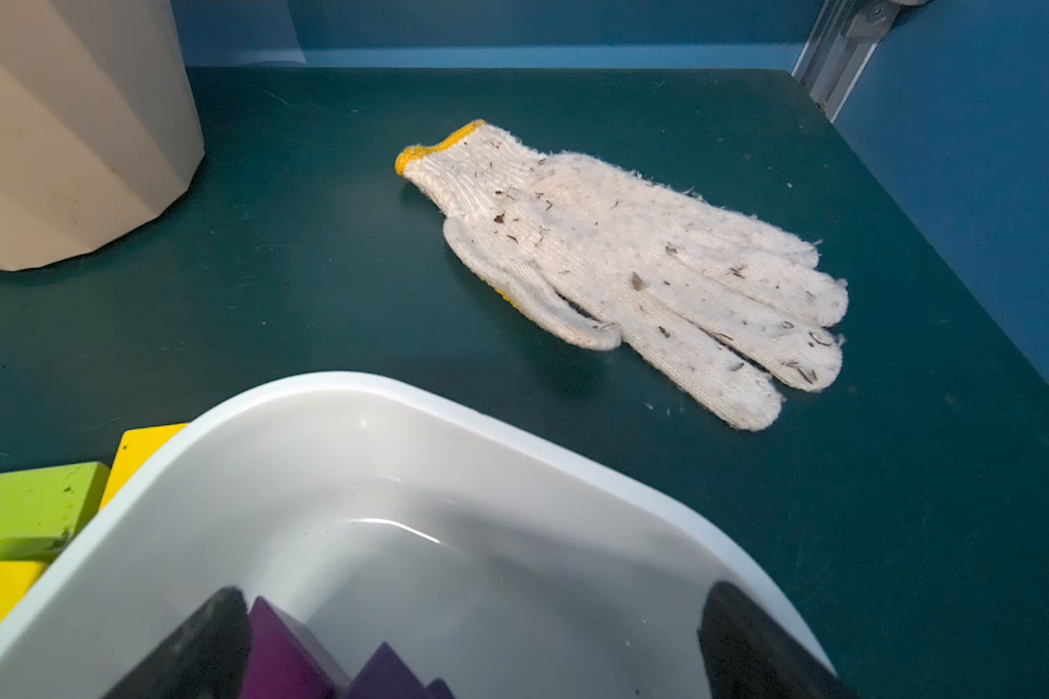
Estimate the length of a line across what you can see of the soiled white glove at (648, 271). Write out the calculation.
Physical size ~ 23.9 cm
Edge pixels: (407, 148), (839, 369)
Size in the image = sqrt((839 - 407)**2 + (369 - 148)**2) = 485 px
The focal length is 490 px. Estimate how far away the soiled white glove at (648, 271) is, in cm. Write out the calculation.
Depth = focal length * physical size / size in the image = 490 * 23.9 / 485 = 24.1 cm
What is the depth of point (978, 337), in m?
0.23
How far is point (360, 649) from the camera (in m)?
0.15
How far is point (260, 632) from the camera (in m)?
0.12
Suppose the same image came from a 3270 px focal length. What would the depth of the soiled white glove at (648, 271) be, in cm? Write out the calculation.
Depth = focal length * physical size / size in the image = 3270 * 23.9 / 485 = 161.1 cm
